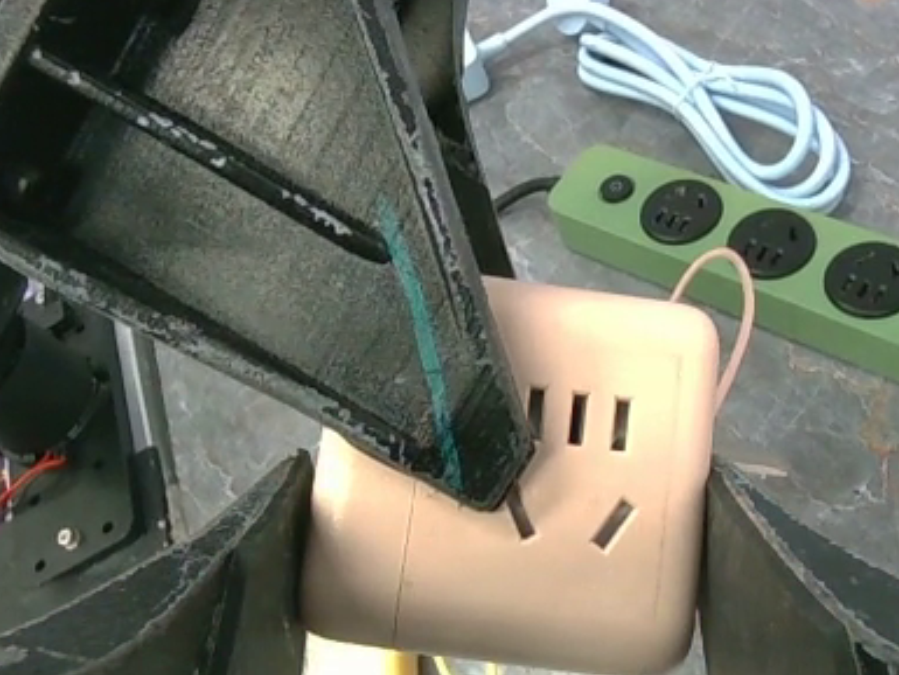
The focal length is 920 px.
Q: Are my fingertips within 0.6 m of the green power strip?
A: Yep
